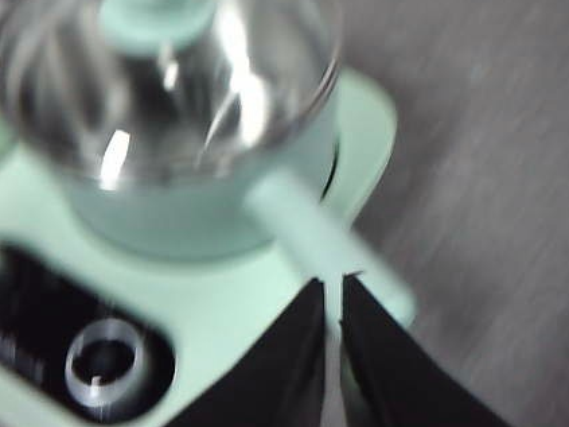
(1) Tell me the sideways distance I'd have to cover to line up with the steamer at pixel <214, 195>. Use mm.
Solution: Left by 49 mm
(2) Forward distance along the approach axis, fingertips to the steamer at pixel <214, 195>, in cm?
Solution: 12.4 cm
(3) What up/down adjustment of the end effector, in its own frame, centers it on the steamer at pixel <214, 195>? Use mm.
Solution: Down by 36 mm
